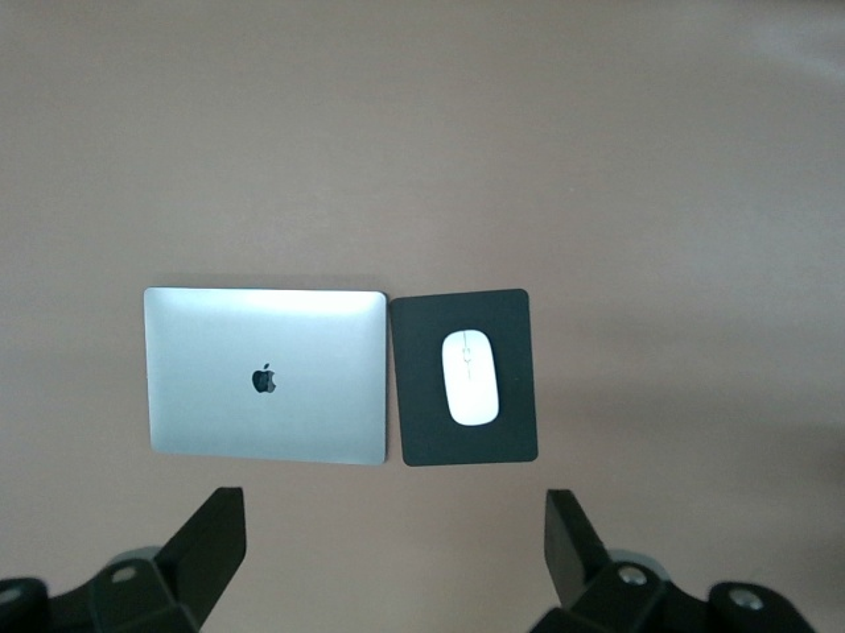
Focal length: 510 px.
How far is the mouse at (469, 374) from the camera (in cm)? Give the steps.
Real size ≈ 11.4 cm
Endpoints: (464, 330), (476, 425)
Size in the image = √((476 - 464)² + (425 - 330)²) = 96 px
Distance = focal length · real size / size in the image = 510 · 11.4 / 96 = 60.6 cm
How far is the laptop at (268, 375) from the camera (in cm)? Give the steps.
Real size ≈ 30.4 cm
Endpoints: (148, 373), (386, 377)
Size in the image = √((386 - 148)² + (377 - 373)²) = 238 px
Distance = focal length · real size / size in the image = 510 · 30.4 / 238 = 65.1 cm
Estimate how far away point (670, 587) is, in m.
0.106
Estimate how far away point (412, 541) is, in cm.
64.0
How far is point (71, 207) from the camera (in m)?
0.636
